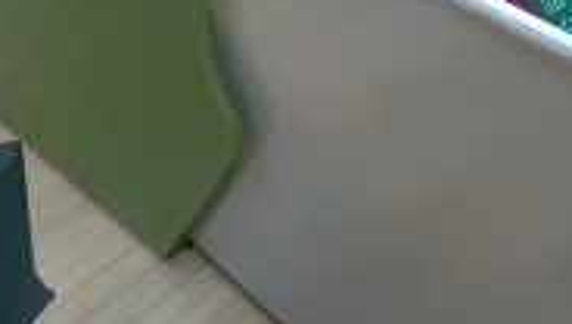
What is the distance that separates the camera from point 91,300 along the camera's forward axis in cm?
17.9

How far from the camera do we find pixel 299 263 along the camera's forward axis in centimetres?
14.4

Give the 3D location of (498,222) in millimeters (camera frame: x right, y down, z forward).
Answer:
(28, 8, 89)

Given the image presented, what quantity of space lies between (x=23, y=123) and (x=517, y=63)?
6.68 inches

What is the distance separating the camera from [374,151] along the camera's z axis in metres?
0.099

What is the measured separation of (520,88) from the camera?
0.076 m

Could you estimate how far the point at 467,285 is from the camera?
0.331 feet

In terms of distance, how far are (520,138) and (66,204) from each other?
15.4 cm

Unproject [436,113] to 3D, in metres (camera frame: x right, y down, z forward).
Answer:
(0.019, -0.006, 0.087)

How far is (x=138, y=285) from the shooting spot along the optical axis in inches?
7.21

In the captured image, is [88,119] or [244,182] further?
[88,119]

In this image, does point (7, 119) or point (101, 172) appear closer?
point (101, 172)

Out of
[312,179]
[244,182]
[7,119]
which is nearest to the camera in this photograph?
[312,179]

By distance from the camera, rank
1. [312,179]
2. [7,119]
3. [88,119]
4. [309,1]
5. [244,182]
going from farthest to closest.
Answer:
[7,119], [88,119], [244,182], [312,179], [309,1]

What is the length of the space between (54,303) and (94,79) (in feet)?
0.208

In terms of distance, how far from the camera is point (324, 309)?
0.148 m

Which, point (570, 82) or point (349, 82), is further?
point (349, 82)

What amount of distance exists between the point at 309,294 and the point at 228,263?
32 millimetres

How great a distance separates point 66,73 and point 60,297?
0.198 feet

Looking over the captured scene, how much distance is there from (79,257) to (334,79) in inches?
4.66

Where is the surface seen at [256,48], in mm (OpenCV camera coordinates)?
(-5, -18, 108)

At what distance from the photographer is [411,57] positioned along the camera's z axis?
0.277ft

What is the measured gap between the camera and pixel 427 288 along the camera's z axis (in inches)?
4.31
